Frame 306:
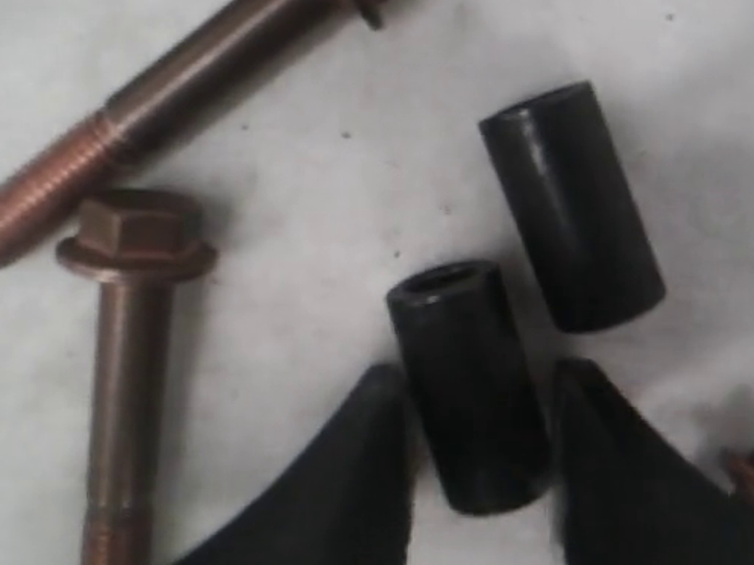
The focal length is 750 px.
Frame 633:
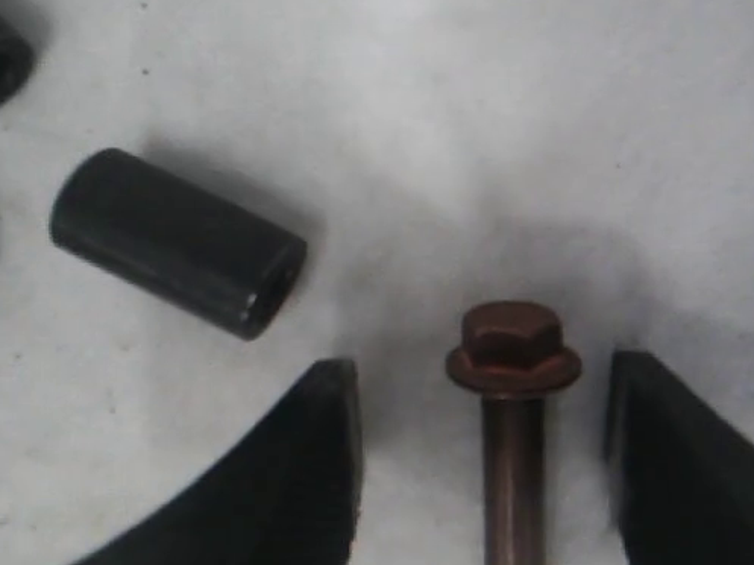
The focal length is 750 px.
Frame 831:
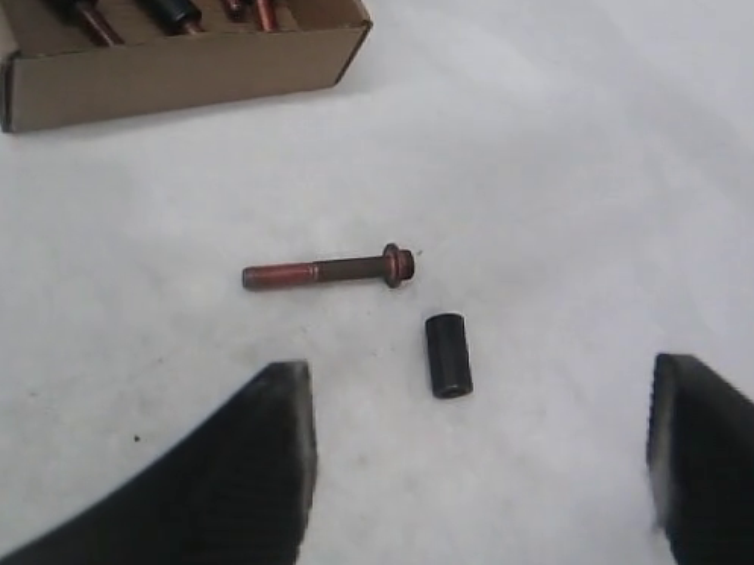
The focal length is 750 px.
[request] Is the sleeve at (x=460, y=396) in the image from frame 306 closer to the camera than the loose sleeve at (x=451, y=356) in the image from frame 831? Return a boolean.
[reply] True
